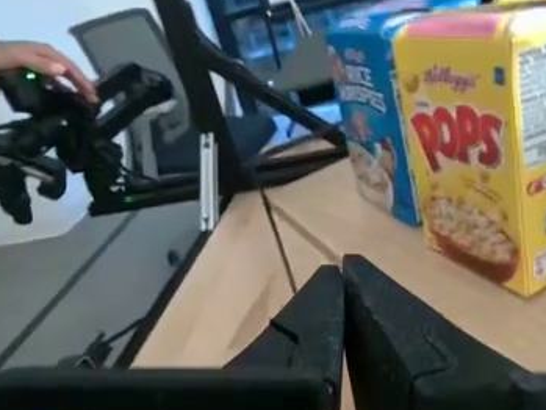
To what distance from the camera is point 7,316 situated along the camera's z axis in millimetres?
2544

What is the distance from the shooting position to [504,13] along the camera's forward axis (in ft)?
0.630

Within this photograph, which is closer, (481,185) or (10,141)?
(481,185)

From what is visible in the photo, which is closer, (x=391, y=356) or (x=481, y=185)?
(x=391, y=356)

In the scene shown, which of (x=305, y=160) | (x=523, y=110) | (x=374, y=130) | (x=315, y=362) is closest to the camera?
(x=315, y=362)

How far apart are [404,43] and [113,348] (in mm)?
434

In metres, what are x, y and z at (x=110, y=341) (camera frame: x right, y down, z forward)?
(-0.165, 0.139, 0.528)

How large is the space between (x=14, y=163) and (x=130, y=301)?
1699mm

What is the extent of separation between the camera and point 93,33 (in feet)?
6.598

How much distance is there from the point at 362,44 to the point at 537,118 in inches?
4.86

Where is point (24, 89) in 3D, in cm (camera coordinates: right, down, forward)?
(-36.2, -16.8, 74.6)

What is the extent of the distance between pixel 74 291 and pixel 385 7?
8.375 ft

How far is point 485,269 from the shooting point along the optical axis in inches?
10.01

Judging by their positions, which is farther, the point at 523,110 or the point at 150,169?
the point at 150,169

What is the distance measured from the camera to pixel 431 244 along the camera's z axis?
291 mm

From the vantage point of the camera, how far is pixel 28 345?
2.259 meters

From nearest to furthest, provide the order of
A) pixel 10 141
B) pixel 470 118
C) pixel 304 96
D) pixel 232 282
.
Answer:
1. pixel 470 118
2. pixel 232 282
3. pixel 10 141
4. pixel 304 96

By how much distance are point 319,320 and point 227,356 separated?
43.9 centimetres

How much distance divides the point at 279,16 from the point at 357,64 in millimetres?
3404

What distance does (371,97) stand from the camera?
0.306 m

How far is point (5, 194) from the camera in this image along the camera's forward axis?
739 millimetres

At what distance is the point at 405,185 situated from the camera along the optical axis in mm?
306

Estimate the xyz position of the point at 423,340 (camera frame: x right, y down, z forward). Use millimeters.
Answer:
(20, 18, 67)
